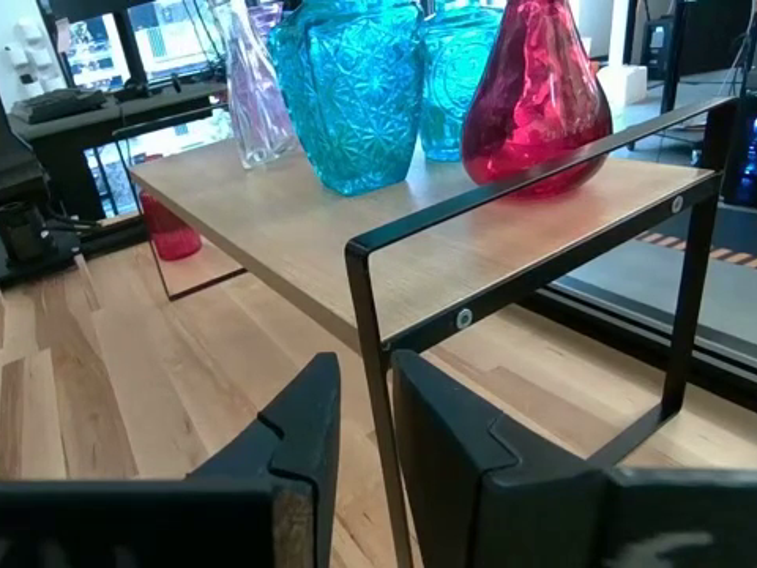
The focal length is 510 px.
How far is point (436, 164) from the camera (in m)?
0.33
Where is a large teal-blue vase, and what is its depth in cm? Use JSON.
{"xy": [344, 44], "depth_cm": 25.5}
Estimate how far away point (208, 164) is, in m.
0.43
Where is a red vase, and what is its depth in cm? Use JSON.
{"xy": [540, 115], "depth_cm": 22.7}
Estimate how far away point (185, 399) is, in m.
0.40
